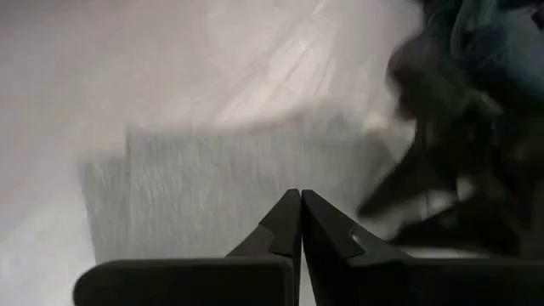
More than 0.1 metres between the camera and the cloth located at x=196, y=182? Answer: yes
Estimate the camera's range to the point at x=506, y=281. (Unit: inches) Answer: It's about 1.4 inches away.
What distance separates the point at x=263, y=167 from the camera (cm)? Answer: 21.7 centimetres or so.
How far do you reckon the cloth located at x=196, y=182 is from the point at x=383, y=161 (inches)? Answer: Close to 6.9 inches.
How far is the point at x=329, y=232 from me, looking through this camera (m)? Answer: Estimated at 0.071 metres.
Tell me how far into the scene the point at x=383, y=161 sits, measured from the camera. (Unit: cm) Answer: The camera is 26.5 centimetres from the point at x=383, y=161.
